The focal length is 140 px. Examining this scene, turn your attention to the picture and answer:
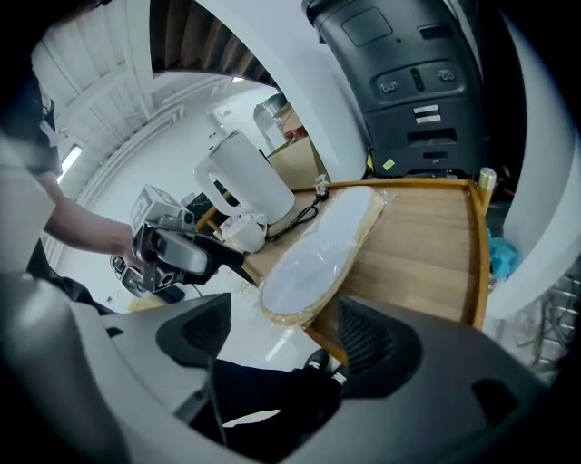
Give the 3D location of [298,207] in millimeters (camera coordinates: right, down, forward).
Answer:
(34, -69, 378)

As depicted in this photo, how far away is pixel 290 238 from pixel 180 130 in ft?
11.097

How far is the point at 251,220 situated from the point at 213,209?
261 millimetres

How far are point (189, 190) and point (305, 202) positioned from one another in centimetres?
284.7

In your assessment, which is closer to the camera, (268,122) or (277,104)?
(277,104)

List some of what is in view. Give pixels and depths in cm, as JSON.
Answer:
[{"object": "slippers", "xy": [317, 258], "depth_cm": 17.3}]

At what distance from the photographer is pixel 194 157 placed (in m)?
2.245

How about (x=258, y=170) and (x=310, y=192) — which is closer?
(x=258, y=170)

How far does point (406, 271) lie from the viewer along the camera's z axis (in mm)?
125

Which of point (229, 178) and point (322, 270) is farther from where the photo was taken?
point (229, 178)

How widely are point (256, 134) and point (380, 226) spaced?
353.4 centimetres

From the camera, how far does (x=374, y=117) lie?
0.415 metres

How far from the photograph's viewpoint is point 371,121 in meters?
0.441

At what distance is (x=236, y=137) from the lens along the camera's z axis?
10.75 inches

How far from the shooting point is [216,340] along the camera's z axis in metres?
0.063

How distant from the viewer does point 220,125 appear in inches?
92.79

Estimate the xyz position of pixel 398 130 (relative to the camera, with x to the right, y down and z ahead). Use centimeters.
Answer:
(44.8, -40.5, 37.8)

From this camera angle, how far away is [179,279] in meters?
0.162
